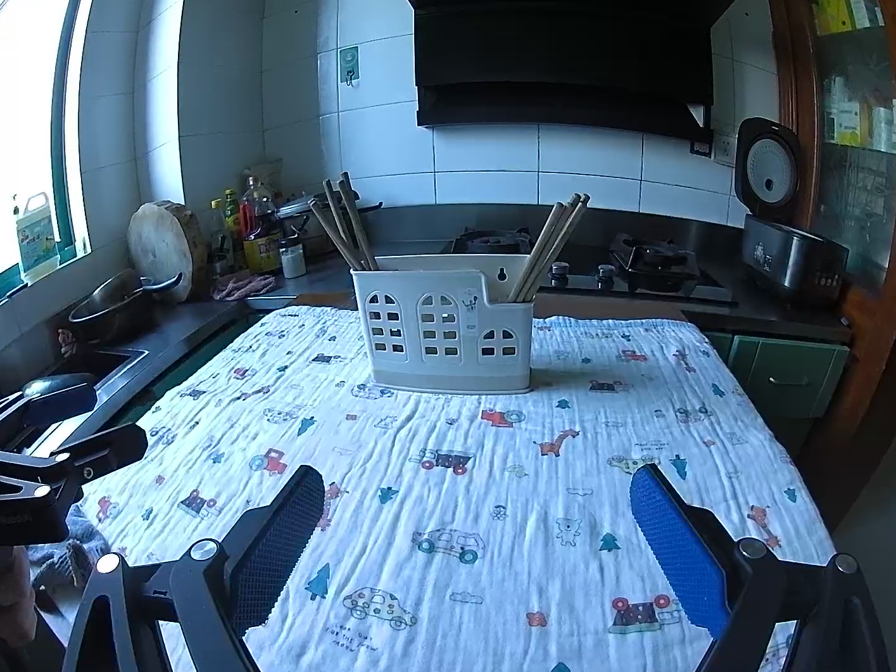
(1) Does the white utensil holder at (438, 322) measure under 10in across? Reply YES or NO.
Solution: YES
(2) In camera terms, the target is the white utensil holder at (438, 322): what left/right, up/down and forward/back move should the patterned cloth at (477, 591) make to get there? Roughly is fine.
Solution: Left by 2in, up by 8in and forward by 7in
